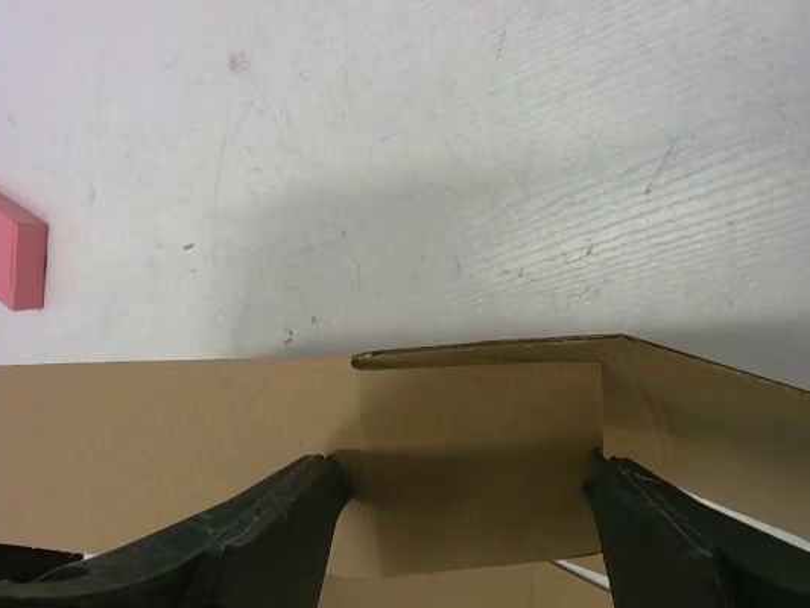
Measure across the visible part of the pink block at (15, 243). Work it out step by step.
Physical size: about 9.1 cm
Edges: (15, 204), (15, 309)
Size in pixels = 309 - 204 = 105 px
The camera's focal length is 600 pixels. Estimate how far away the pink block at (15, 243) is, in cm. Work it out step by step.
Depth = focal length * physical size / size in pixels = 600 * 9.1 / 105 = 52.0 cm
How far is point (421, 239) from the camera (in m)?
0.32
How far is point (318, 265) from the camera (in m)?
0.36
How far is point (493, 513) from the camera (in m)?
0.15
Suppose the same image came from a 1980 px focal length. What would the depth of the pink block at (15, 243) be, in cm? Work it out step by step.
Depth = focal length * physical size / size in pixels = 1980 * 9.1 / 105 = 171.6 cm
